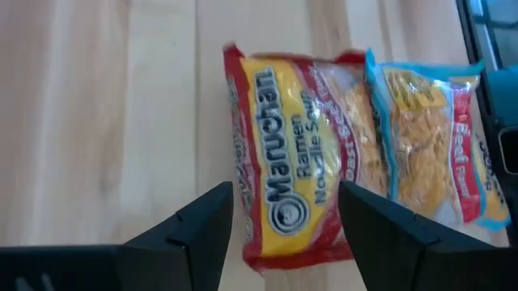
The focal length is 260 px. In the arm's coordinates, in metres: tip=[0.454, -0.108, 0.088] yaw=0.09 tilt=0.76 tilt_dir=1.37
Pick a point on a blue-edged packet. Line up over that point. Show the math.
Blue-edged packet: pixel (443, 183)
Spot straight below the gripper: (260, 207)
Gap right in the image ≈ 0.123 m
Gap up in the image ≈ 0.019 m
Image right, in the arm's axes = (cos(yaw), sin(yaw)) = (cos(0.09), sin(0.09)) = (0.996, 0.090)
Image up, in the arm's axes = (-sin(yaw), cos(yaw)) = (-0.090, 0.996)
Move = gap right * image right + gap up * image up = 0.123 * (0.996, 0.090) + 0.019 * (-0.090, 0.996) = (0.121, 0.030) m
New position = tip + move = (0.454, -0.108) + (0.121, 0.030) = (0.575, -0.078) m
Distance to move = sqrt(0.121^2 + 0.030^2) = 0.125 m
Lined up before the move (within 0.02 m)? 0.125 >= 0.02, so no
